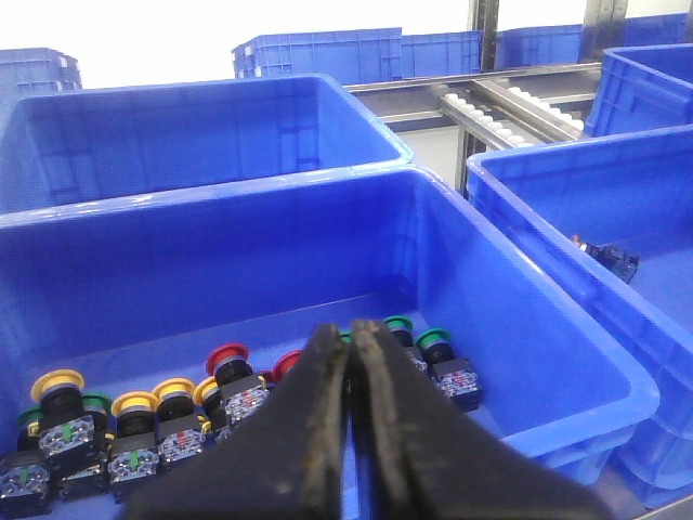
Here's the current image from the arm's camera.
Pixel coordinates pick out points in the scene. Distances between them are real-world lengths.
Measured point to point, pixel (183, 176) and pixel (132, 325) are 32.4cm apart.
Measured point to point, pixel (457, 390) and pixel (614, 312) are 14.7cm apart.
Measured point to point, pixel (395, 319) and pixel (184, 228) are 22.3cm apart.
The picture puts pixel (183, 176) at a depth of 79.3cm.
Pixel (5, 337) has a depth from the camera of 46.7cm.
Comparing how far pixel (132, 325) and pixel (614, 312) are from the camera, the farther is pixel (132, 325).
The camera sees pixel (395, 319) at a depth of 53.4cm.
